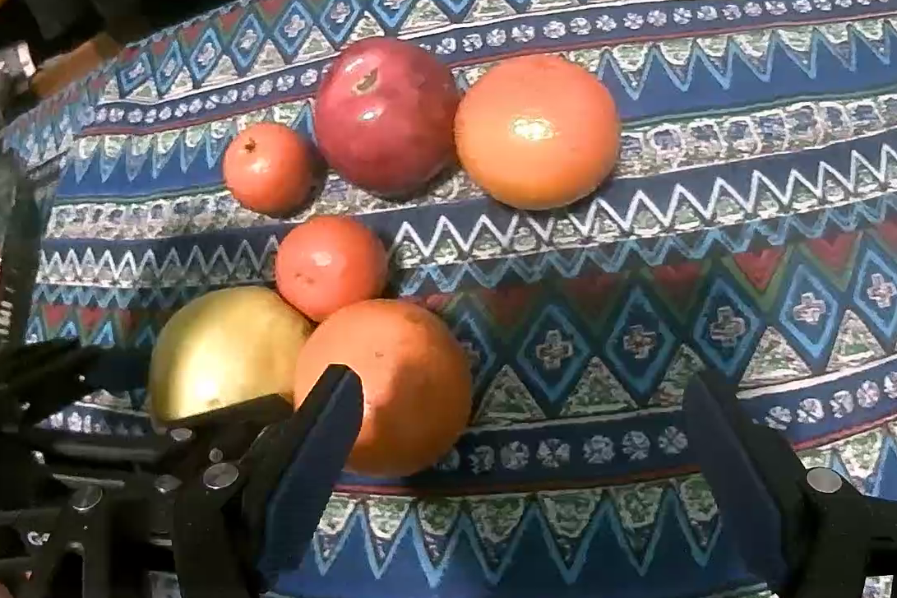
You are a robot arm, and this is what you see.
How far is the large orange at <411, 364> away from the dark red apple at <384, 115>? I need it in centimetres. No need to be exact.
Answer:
10 centimetres
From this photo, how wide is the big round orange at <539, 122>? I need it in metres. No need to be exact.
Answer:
0.06 metres
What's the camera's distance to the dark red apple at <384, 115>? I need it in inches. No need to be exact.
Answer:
7 inches
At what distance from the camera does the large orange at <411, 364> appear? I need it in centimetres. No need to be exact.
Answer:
16 centimetres
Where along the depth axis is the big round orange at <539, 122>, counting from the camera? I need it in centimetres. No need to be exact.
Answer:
18 centimetres
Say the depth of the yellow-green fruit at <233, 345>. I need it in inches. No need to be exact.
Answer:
6 inches
